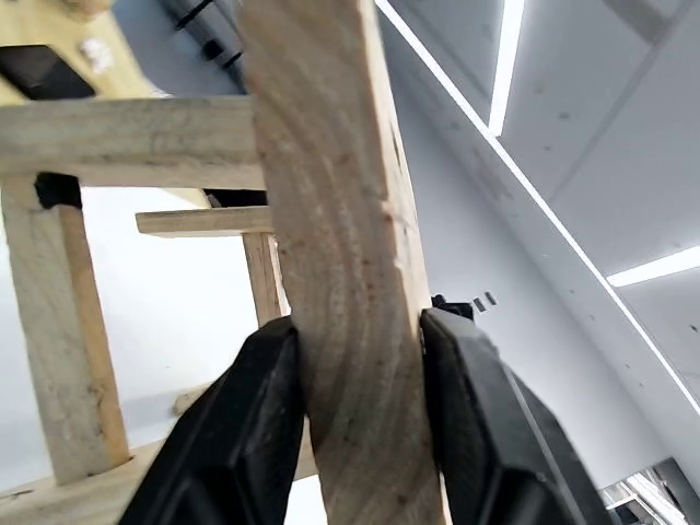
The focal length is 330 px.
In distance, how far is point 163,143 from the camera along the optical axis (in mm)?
91

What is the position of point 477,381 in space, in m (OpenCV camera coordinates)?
(0.021, 0.017, 0.060)

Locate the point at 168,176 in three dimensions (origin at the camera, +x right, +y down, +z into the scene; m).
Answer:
(-0.058, -0.034, 0.100)

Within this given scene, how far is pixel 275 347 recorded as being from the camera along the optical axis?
0.071 m

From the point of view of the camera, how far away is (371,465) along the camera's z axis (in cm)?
7.7

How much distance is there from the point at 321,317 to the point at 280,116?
0.047 m

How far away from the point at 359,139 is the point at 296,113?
16mm

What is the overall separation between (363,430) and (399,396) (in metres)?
0.012

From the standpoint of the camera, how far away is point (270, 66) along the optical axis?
76mm

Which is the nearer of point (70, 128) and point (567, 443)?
point (567, 443)

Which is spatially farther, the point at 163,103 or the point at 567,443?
the point at 163,103

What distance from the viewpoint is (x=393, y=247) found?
0.074 metres

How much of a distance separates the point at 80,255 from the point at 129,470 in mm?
69

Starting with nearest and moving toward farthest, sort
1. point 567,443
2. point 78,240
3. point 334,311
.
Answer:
point 567,443, point 334,311, point 78,240

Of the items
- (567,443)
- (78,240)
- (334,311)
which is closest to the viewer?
(567,443)

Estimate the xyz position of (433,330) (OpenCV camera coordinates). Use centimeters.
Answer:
(1.6, 1.0, 7.4)

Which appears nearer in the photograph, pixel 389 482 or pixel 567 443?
pixel 567 443

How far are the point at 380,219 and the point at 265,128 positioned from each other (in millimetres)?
34

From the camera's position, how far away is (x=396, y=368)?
7.5 centimetres

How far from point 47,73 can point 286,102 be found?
58.3 cm

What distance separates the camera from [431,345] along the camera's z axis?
0.245 feet

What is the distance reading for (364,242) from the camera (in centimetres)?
7.4

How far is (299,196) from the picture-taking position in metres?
0.076
